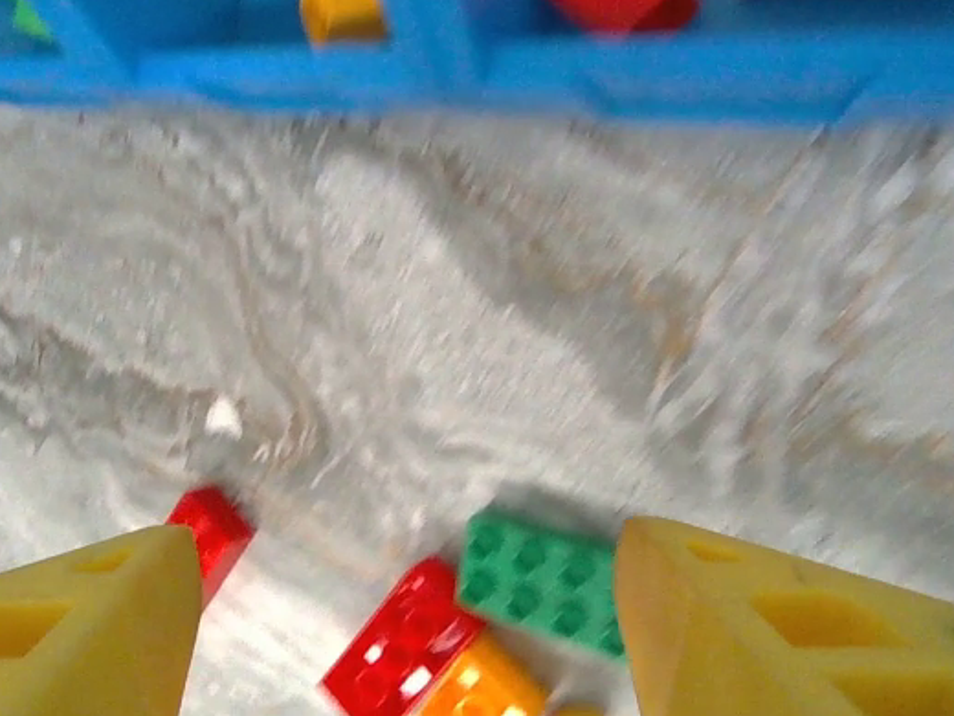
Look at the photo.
1. Give me the in-plane correction for aiming the gripper at the blue bin near (888, 50).
116 millimeters right, 50 millimeters up
2. Along the viewing direction, how far away is the long red lego near (417, 632)?
roughly 255 millimeters
3. What is the projected distance from the fingertips to the blue bin near (888, 50) along the approach direction?
roughly 107 millimeters
4. How far left or right should I steer the arm to line up with the long red lego near (417, 632)?
5 millimeters right
5. Figure out if the end effector must move up or down in its own image frame to point at the long red lego near (417, 632).
down
